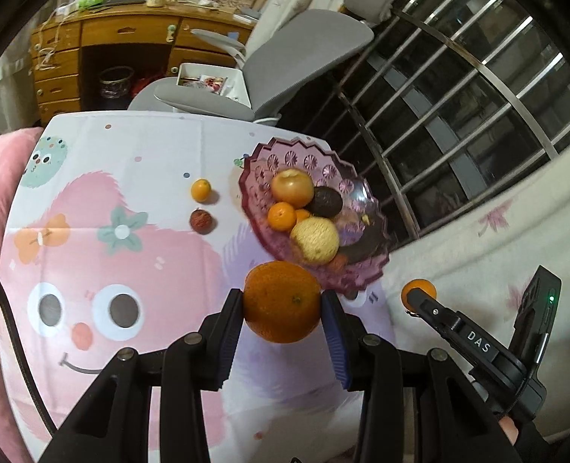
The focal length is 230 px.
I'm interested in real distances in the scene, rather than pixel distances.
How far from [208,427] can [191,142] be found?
438mm

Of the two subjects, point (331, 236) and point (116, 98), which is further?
point (116, 98)

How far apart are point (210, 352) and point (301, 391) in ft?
0.90

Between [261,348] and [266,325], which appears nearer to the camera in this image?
[266,325]

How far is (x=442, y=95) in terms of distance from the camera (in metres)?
0.39

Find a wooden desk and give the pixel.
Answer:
(103,49)

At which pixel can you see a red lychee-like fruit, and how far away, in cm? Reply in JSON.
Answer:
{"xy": [200, 220], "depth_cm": 29.1}

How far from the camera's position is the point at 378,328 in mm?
376

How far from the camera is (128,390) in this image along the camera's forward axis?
4.4cm

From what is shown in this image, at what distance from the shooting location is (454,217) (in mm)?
389

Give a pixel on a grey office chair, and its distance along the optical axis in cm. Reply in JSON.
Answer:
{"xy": [280, 64], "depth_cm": 55.7}

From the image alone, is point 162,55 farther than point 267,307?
Yes

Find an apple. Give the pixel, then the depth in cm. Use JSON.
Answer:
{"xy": [293, 187], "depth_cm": 33.1}

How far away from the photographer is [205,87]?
69.0 cm

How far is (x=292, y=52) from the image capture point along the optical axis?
0.53m

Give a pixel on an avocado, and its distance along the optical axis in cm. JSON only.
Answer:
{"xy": [327, 200], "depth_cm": 38.2}

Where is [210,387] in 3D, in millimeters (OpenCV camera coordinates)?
(-24, 51, 60)

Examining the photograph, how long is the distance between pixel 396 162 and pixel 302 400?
0.56 m

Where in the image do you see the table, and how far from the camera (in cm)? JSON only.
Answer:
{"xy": [148, 152], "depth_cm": 32.2}

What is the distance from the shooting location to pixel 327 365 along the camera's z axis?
0.30 meters

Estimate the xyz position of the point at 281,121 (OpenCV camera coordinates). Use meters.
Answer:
(-0.011, -0.472, 0.922)

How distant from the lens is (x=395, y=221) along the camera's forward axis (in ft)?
1.75

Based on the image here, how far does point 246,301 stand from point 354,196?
0.38m
